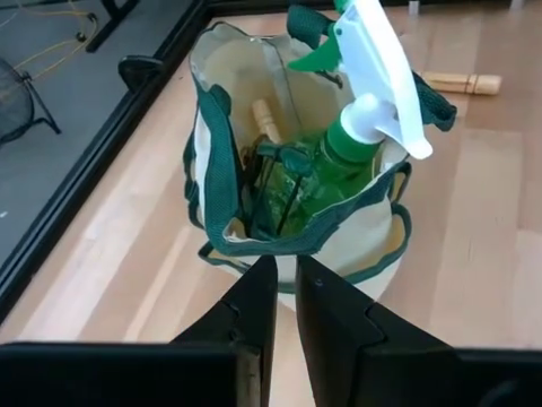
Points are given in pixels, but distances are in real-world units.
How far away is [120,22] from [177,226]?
2871mm

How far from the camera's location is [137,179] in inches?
16.66

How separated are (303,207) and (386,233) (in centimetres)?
4.7

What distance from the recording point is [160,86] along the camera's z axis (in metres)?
0.51

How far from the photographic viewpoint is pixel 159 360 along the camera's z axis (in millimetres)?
34

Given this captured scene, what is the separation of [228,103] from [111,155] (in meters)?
0.26

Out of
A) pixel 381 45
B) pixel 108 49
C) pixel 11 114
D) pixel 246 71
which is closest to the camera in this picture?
pixel 381 45

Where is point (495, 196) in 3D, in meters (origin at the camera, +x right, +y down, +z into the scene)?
(0.181, -0.006, 0.305)

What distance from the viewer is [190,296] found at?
321 mm

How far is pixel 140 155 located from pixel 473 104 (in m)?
0.37

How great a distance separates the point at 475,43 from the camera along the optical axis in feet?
1.33

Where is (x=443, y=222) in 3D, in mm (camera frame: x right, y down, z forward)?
(138, 15, 303)

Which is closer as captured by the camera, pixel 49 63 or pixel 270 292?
pixel 270 292

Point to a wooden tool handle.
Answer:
(263,117)

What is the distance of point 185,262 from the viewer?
342 mm

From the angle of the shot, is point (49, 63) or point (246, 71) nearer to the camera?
point (246, 71)

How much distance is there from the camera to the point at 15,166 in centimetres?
197.3

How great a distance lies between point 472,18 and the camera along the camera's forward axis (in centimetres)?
43.1

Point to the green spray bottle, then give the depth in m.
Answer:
[338, 153], 0.208 m
